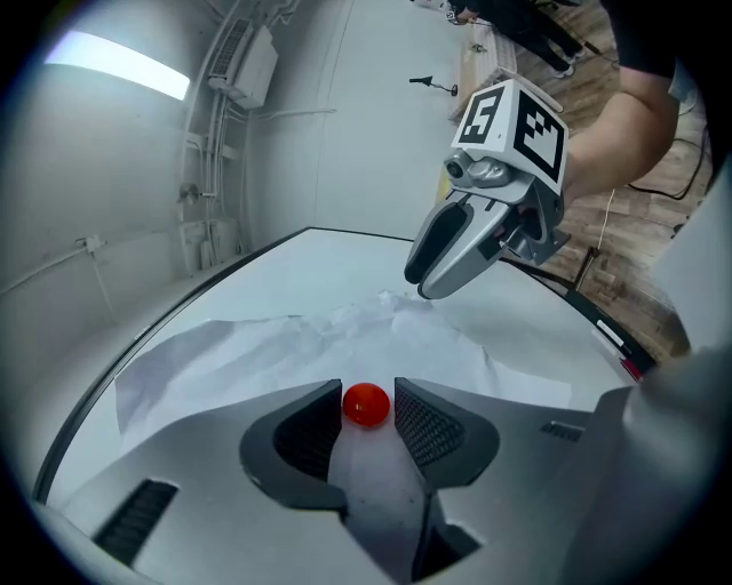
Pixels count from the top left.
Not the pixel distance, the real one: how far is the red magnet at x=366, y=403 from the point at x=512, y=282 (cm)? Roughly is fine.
They're about 49 cm apart.
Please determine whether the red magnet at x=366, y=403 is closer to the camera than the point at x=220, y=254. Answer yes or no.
Yes
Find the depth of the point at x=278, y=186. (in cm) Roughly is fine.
180 cm.
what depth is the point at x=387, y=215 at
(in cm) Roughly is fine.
Its depth is about 196 cm.
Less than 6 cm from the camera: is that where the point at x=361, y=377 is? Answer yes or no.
No
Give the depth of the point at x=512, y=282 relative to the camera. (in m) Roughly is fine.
I'd say 0.37 m.
